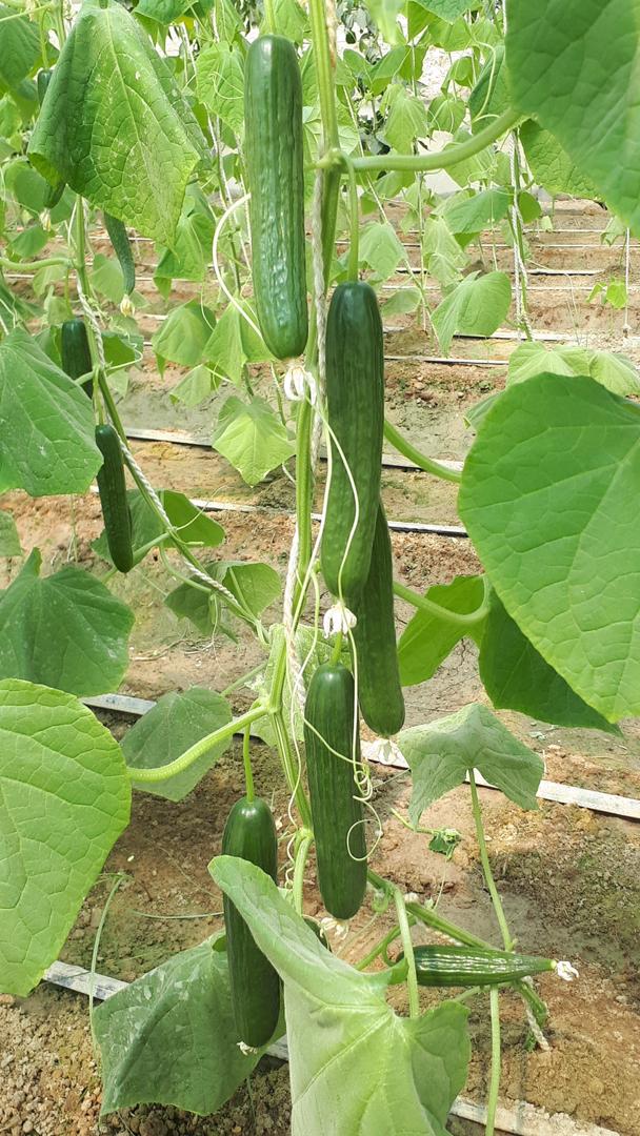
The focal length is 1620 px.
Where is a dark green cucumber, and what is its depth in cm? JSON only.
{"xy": [353, 438], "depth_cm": 75.5}
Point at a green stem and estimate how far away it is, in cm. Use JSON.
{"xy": [444, 154], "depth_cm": 75.1}
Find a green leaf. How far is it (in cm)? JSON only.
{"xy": [157, 1033], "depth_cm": 101.1}
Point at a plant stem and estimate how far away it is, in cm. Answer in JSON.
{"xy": [486, 865], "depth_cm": 102.1}
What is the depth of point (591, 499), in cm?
72.8
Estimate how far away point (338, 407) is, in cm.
75.6
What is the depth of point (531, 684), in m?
0.90
